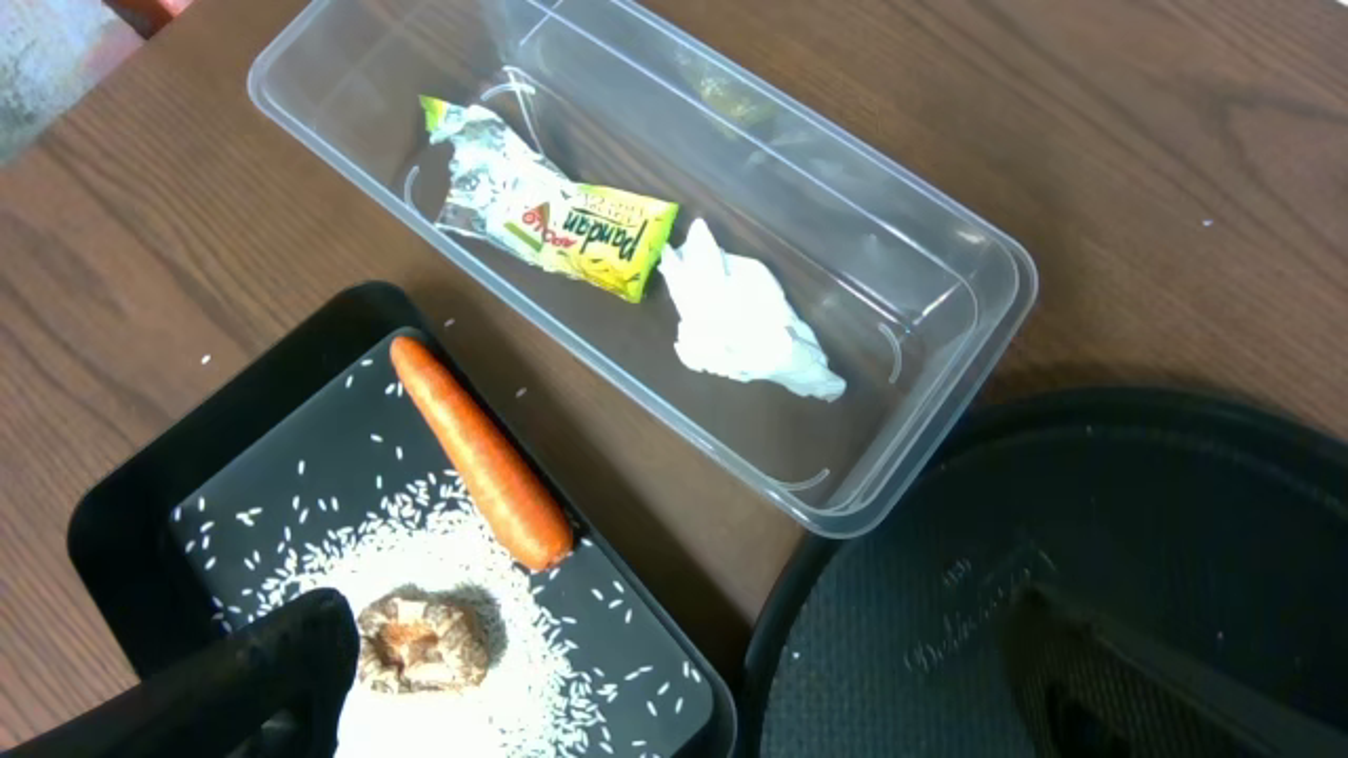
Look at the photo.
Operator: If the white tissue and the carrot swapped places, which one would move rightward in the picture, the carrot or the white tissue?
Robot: The carrot.
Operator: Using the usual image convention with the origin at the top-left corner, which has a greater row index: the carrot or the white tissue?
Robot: The carrot.
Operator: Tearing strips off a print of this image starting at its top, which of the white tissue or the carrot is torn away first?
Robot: The white tissue.
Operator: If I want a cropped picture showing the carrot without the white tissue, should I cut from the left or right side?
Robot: Right.
